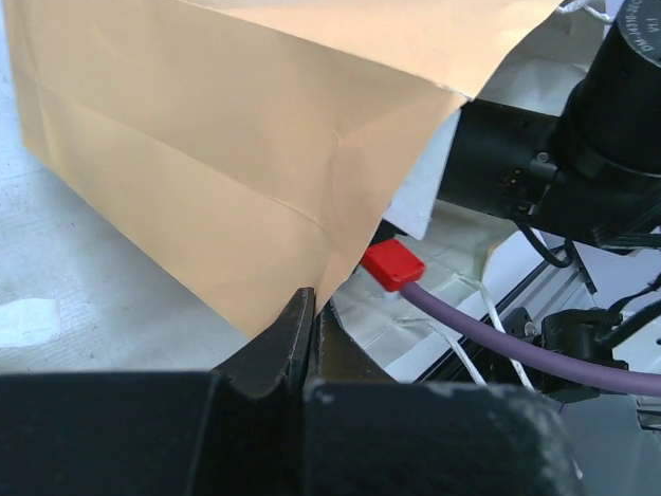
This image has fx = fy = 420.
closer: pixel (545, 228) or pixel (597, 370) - pixel (597, 370)
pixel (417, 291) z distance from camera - 150 mm
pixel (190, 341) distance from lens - 329 mm
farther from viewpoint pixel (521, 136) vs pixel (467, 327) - pixel (521, 136)
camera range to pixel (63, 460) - 29 mm
